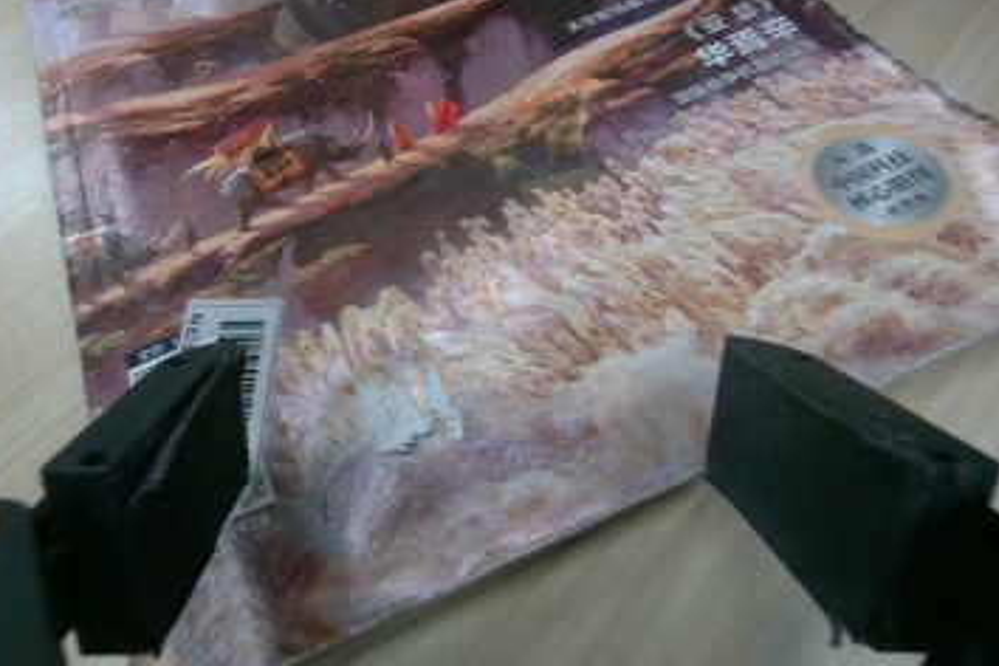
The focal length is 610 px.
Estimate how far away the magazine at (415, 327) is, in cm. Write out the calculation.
True span ≈ 18.0 cm
Edges: (77, 327), (997, 327)
Span in pixels = 997 − 77 = 920 px
Depth = focal length × true span / span in pixels = 610 × 18.0 / 920 = 11.9 cm
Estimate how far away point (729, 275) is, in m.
0.116
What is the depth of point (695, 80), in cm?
14.1
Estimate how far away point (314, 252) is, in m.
0.129
